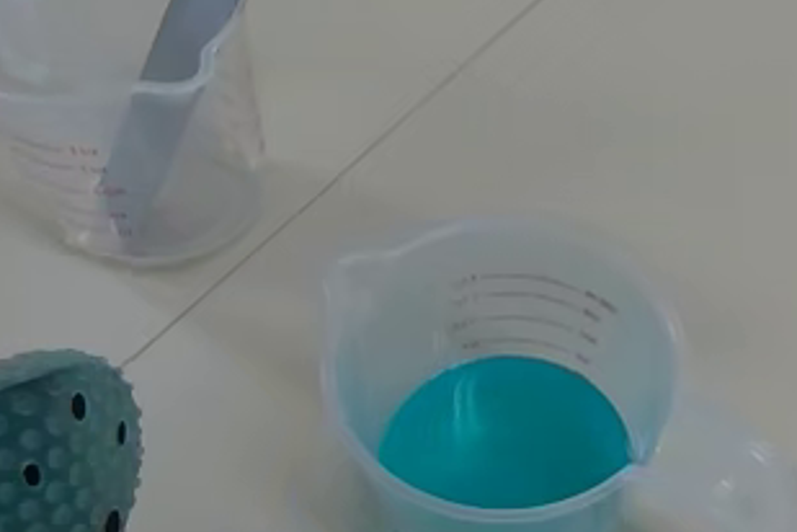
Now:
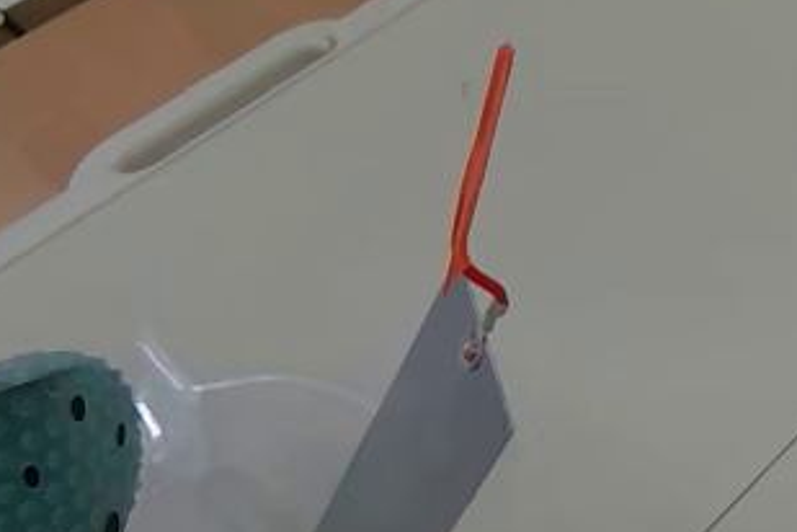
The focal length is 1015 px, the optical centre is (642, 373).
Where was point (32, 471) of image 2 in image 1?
on the gripper
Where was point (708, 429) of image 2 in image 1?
[423, 42]
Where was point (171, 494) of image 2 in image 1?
[42, 24]
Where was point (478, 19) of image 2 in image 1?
out of view
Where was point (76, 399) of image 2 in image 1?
on the gripper
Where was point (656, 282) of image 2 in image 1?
out of view
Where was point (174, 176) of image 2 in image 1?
out of view
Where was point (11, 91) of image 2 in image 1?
out of view
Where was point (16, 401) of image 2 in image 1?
on the gripper
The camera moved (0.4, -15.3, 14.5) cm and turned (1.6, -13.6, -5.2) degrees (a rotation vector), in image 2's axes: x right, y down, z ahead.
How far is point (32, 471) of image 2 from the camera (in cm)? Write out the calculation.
In image 1: it moves with the camera, so can't triangulate
Estimated depth ≈ 9.3 cm
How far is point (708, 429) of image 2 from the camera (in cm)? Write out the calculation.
In image 1: (423, 42)
Lens distortion: small
Without the rotation = (423, 42) rotated by (-1.6, 13.6, 5.2) degrees = (696, 72)
Parallax in y = 72 − 429 = -357 px
Pixels from centre = 72 − 373 = -301 px
Depth = (focal length × move down − pixels from centre × move ahead) / parallax = (1015 × (-15.3) − (-301) × 14.5) / (-357) = (-15529.5 − (-4364.5)) / (-357) = -11165 / (-357) = 31.3 cm
